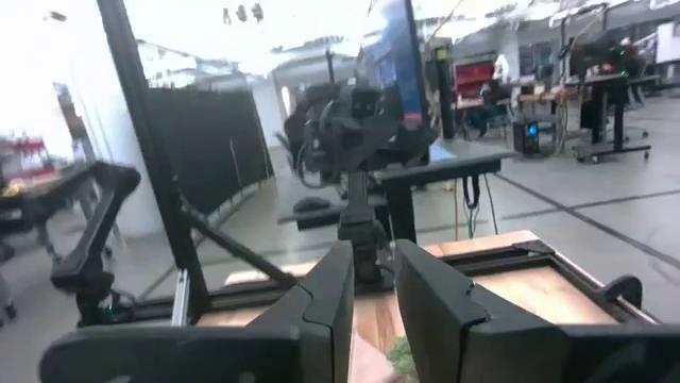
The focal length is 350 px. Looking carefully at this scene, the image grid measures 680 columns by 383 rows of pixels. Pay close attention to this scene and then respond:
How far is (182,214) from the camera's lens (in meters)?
0.679

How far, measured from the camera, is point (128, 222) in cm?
402.8

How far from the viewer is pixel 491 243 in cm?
79.3

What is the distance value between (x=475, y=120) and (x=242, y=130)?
11.547 ft

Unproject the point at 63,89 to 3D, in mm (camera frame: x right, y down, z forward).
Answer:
(-2870, -1069, 3521)

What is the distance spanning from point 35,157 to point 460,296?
4653 millimetres

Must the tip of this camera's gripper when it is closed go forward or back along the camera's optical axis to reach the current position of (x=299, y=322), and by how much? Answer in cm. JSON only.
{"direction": "back", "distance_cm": 5.0}

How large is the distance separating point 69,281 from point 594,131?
5560 millimetres

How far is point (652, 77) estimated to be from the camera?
454.2 cm

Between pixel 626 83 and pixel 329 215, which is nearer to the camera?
pixel 329 215

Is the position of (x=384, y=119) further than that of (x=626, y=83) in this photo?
No

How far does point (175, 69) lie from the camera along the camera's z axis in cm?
439.8

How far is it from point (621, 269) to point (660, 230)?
0.711m

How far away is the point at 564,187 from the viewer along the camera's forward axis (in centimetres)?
357.8

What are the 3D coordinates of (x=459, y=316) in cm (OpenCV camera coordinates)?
(2.1, 2.2, 6.1)

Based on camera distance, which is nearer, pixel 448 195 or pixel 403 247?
pixel 403 247

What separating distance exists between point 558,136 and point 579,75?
0.857m

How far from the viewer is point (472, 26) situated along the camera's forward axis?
486.8 centimetres

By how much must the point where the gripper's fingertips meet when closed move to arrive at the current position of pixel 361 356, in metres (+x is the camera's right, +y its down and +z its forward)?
(0.019, 0.219, 0.392)

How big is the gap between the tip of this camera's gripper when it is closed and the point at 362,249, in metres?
0.590

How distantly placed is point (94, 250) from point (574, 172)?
15.240 feet

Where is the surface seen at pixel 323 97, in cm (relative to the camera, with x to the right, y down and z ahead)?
(-2.7, -14.1, 50.7)

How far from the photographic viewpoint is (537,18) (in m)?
4.805

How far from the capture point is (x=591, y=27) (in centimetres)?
472.7

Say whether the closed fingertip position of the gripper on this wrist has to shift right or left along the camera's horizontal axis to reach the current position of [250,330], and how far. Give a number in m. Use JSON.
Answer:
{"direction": "left", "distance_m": 0.020}

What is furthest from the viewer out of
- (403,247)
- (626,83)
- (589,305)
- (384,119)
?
(626,83)

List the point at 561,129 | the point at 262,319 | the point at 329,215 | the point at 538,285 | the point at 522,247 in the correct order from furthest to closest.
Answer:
the point at 561,129 > the point at 329,215 > the point at 522,247 > the point at 538,285 > the point at 262,319
